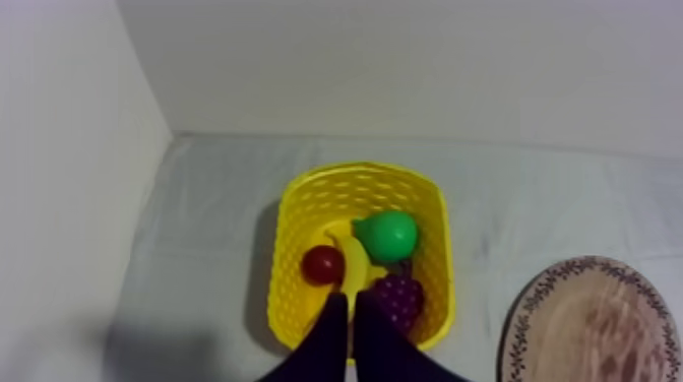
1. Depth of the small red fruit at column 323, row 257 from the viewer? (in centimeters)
About 46.9 centimeters.
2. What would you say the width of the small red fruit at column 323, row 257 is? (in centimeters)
I'd estimate 5.1 centimeters.
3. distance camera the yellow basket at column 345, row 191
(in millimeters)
Close to 499 millimeters.
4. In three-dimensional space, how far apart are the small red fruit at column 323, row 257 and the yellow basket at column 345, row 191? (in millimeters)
My estimate is 89 millimeters.
